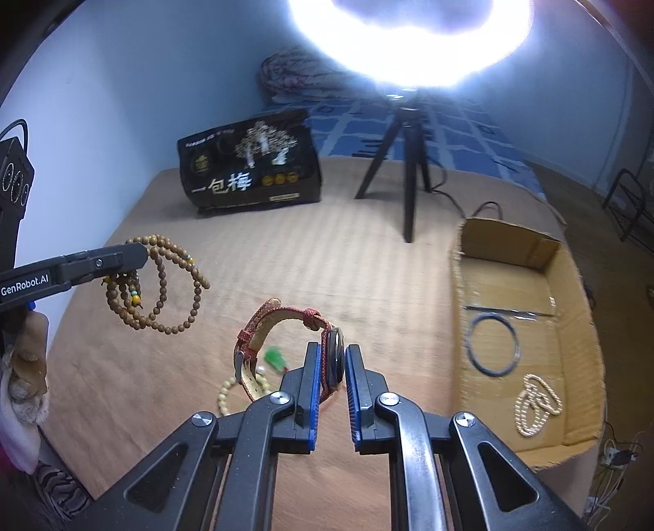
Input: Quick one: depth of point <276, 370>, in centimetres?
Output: 24.2 cm
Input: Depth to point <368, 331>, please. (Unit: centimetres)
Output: 25.9 cm
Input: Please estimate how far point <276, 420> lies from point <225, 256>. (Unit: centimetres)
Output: 31.7 cm
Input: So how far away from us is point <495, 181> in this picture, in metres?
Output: 0.405 m
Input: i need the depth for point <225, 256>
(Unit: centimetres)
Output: 34.5 cm
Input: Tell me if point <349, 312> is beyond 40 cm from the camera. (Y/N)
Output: N
